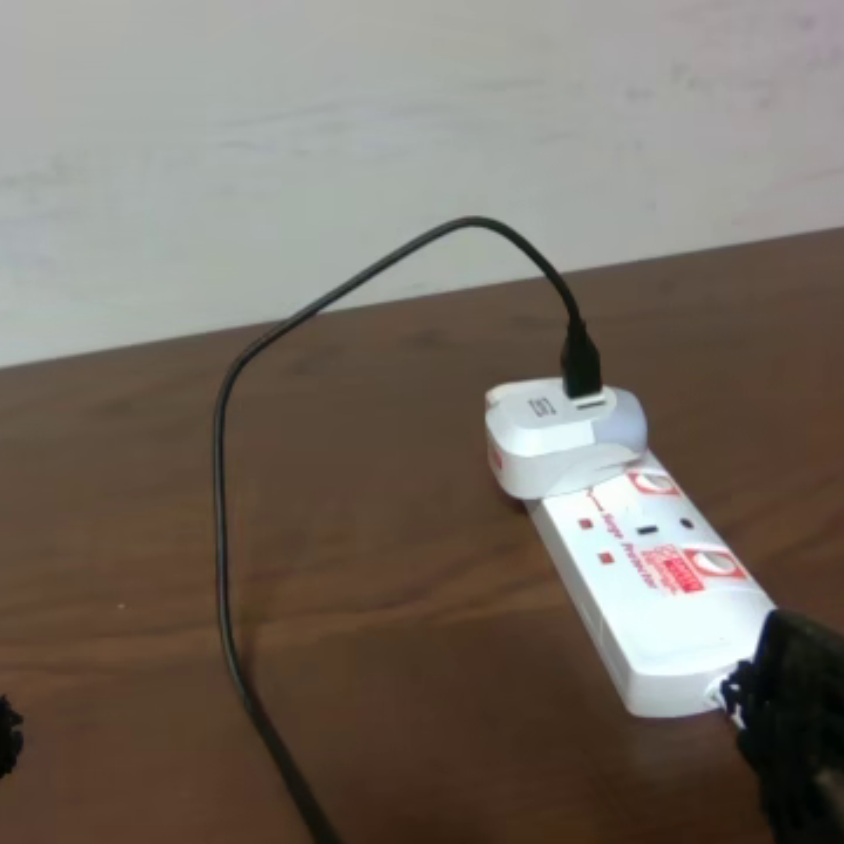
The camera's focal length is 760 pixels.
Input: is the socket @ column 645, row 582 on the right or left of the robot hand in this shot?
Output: right
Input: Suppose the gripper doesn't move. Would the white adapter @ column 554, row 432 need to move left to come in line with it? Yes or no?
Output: yes
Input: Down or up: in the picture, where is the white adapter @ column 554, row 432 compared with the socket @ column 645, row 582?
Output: up
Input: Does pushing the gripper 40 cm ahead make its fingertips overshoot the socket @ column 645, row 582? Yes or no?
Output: yes
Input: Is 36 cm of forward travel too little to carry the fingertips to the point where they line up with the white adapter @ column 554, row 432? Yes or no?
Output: no
